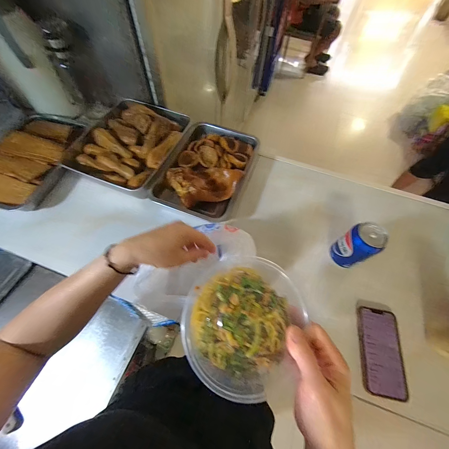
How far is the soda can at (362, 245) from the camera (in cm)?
44.7
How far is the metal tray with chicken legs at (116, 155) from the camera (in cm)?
59.4
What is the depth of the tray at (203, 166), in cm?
58.6
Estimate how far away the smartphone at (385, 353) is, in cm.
40.5
